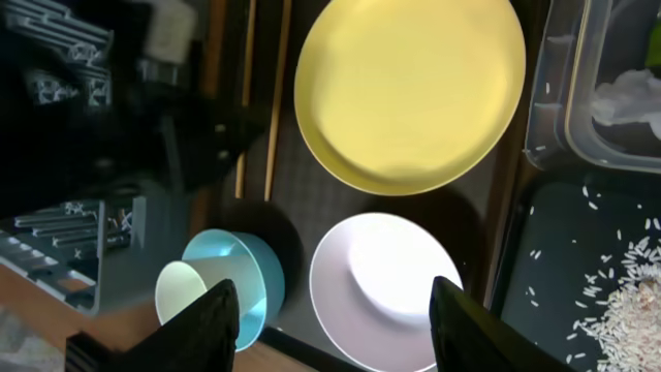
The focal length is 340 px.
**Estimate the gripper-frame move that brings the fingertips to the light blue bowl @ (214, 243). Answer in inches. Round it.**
left 5, down 5, forward 8

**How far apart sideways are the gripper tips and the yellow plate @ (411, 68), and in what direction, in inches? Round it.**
right 3

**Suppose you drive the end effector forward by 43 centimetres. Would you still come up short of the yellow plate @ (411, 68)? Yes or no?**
no

